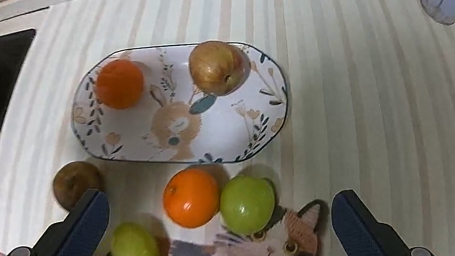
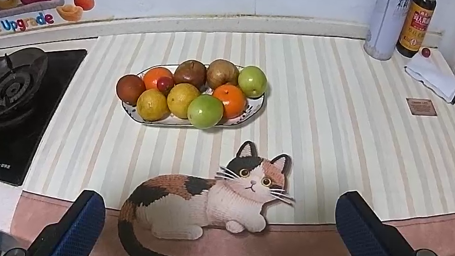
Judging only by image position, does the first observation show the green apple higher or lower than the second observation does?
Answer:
Lower.
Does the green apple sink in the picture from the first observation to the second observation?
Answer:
No.
